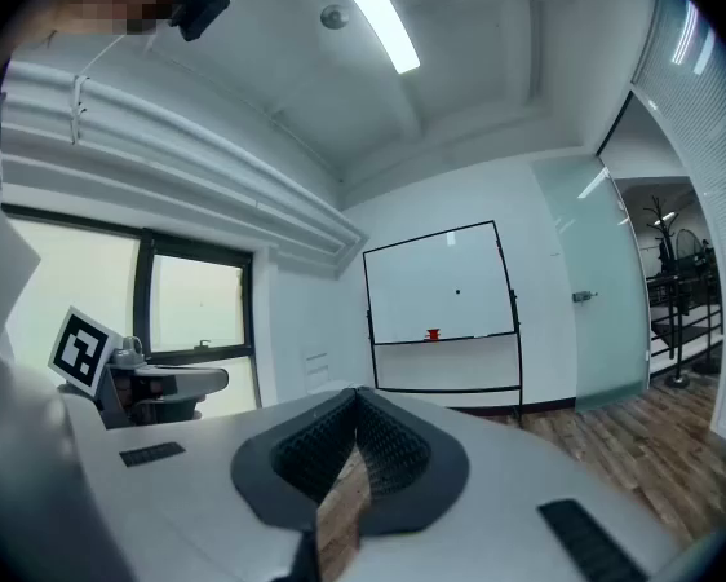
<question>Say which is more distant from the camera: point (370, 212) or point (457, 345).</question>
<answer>Point (370, 212).</answer>
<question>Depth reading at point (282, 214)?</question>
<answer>5 feet.</answer>
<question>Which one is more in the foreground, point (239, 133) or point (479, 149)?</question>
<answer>Point (239, 133).</answer>
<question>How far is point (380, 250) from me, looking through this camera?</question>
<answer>6 feet.</answer>
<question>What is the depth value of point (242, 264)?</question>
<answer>5 feet.</answer>
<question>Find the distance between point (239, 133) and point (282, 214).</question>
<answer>3 feet.</answer>
